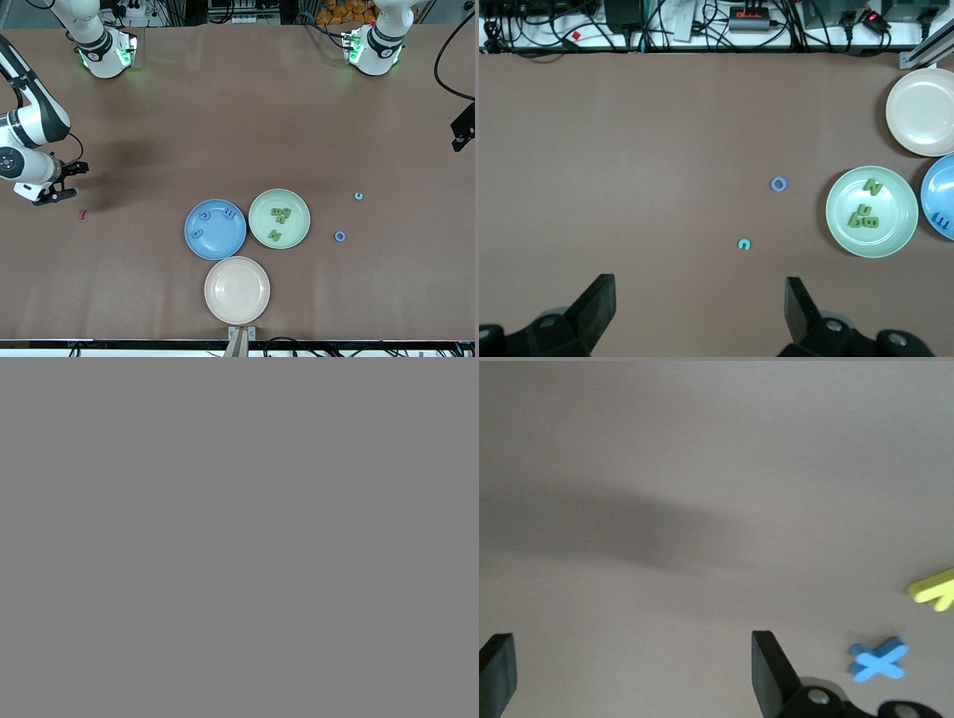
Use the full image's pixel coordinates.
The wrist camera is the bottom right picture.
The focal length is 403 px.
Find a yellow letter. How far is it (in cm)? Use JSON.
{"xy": [944, 588], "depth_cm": 22.3}
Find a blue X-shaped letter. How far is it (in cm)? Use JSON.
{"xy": [879, 659], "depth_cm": 24.3}
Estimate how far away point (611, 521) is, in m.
0.201
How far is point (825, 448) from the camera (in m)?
0.191
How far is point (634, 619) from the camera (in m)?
0.228
